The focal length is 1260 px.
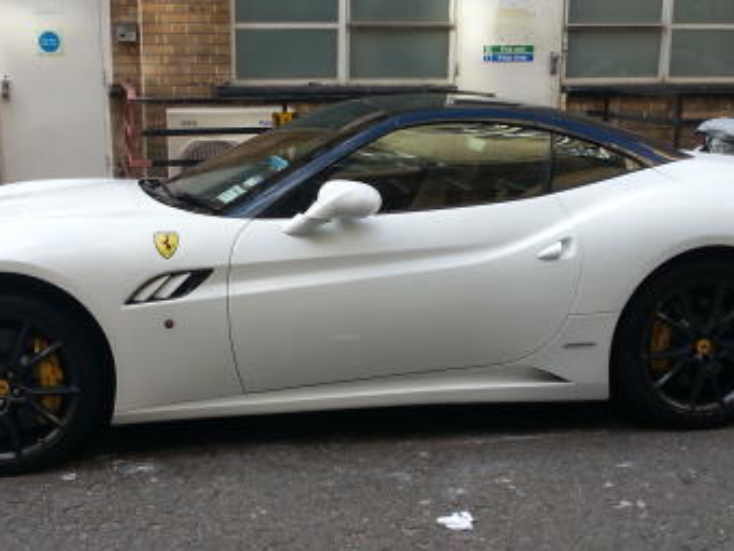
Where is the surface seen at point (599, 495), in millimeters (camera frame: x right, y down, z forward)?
(864, 821, 4705)

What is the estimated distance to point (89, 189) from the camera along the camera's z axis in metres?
5.64

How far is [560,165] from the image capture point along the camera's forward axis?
5.44 meters

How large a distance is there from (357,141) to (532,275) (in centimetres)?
91

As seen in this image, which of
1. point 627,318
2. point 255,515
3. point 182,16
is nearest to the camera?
point 255,515

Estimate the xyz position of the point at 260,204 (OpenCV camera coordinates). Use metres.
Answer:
(-0.43, -0.29, 5.07)

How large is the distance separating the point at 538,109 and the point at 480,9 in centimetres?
606

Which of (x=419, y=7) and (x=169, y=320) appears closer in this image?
(x=169, y=320)

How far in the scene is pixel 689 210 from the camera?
5.35 metres

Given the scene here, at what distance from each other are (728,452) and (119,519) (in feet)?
8.18

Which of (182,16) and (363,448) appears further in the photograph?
(182,16)

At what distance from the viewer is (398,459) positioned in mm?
5085

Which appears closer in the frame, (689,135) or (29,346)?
(29,346)

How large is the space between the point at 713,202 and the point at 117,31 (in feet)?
22.9

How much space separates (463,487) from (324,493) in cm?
53

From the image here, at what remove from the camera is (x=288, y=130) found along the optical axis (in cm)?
589

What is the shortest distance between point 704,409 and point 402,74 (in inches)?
259

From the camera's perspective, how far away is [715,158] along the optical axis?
235 inches

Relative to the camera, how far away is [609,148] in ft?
18.3

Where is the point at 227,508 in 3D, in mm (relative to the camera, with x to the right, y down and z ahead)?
(-506, 846, 4538)

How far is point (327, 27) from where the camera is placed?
11.2 m

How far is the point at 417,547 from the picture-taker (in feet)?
13.8

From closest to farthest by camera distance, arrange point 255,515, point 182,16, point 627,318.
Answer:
point 255,515 → point 627,318 → point 182,16
